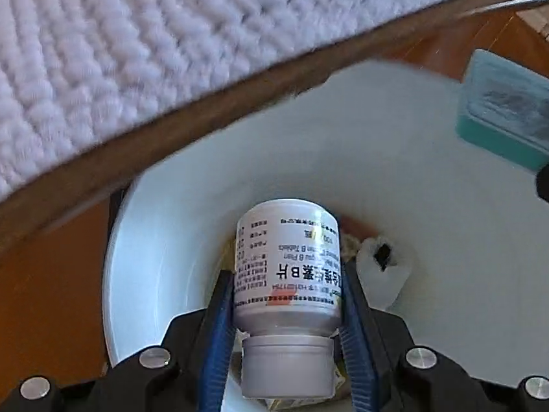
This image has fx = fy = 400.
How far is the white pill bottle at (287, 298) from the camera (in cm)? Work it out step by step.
True span: about 2.8 cm
Edges: (234, 298), (341, 300)
Span in pixels = sqrt((341 - 234)^2 + (300 - 298)^2) = 107 px
Distance = focal length * true span / span in pixels = 400 * 2.8 / 107 = 10.5 cm
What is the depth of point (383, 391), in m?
0.07
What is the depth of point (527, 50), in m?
1.33
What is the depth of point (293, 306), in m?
0.09
